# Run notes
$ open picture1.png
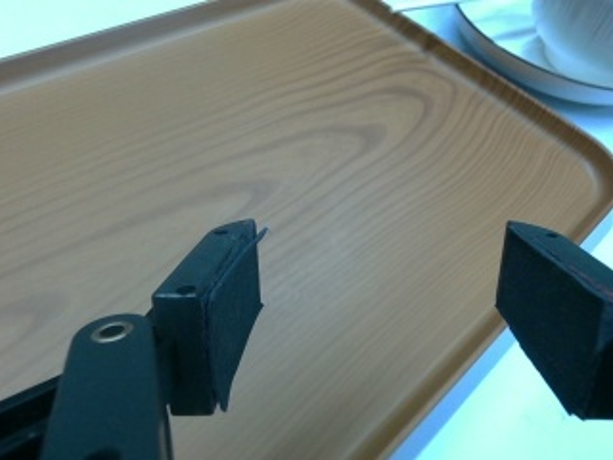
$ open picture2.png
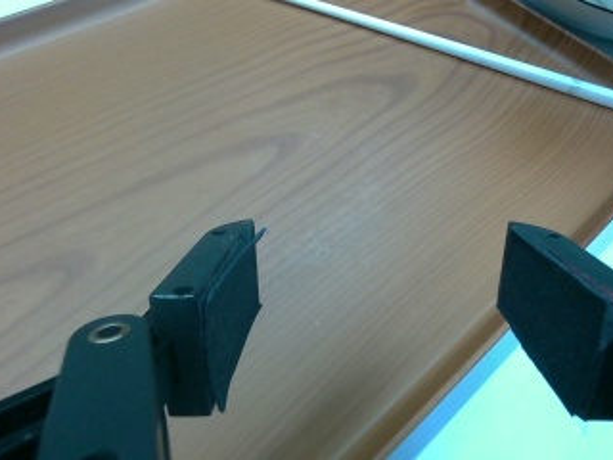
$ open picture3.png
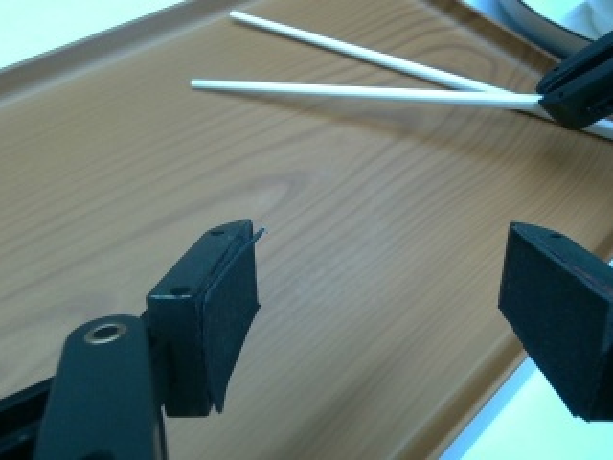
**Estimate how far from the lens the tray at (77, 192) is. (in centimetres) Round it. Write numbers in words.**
Twenty centimetres

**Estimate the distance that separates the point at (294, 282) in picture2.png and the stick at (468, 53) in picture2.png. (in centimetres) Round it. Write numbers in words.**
Sixteen centimetres

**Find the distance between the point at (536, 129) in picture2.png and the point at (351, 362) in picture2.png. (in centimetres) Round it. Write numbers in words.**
Fifteen centimetres

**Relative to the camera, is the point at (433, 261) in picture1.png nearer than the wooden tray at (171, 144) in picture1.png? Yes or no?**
Yes

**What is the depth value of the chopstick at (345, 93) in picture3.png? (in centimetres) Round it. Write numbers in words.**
Twenty-two centimetres

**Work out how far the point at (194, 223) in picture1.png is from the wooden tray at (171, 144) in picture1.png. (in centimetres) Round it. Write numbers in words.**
Five centimetres

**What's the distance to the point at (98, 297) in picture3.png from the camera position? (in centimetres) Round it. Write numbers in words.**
Seventeen centimetres

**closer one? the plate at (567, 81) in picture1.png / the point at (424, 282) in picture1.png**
The point at (424, 282) in picture1.png

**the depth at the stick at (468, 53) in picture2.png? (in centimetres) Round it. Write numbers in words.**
Twenty-two centimetres

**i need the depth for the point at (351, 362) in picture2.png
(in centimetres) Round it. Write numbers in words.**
Fourteen centimetres

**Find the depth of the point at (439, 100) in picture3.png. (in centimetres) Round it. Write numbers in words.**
Twenty-two centimetres

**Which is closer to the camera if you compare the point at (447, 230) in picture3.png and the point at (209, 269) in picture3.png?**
The point at (209, 269) in picture3.png

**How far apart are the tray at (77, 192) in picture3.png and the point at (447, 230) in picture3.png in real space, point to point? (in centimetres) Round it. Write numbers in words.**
Seventeen centimetres

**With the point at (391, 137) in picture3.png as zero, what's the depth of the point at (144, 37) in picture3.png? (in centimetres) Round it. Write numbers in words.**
Three centimetres

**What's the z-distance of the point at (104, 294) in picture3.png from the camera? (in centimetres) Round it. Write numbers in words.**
Seventeen centimetres

